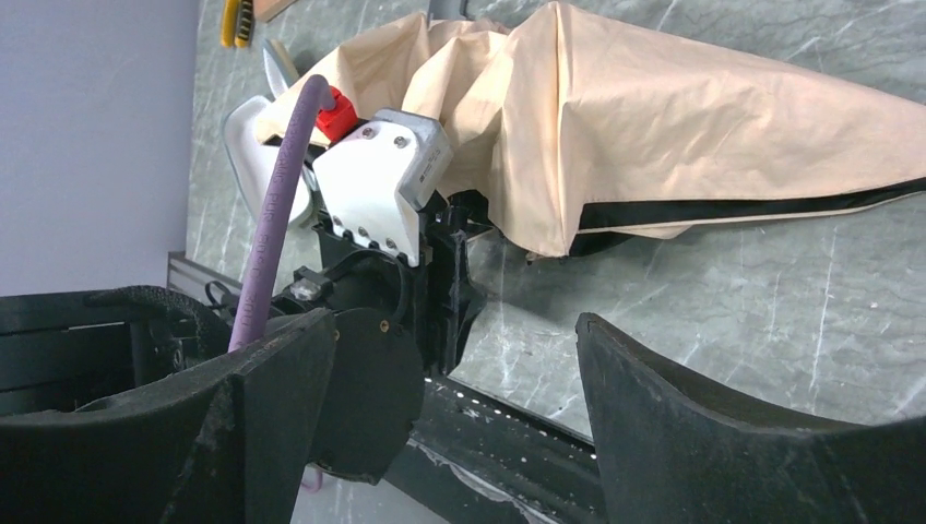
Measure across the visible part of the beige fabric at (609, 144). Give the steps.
True span ≈ 27.6 cm
Edges: (317, 65), (804, 197)
Span in the image = √((804 - 317)² + (197 - 65)²) = 505 px
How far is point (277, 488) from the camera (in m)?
0.107
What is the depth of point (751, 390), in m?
0.273
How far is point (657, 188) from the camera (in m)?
0.260
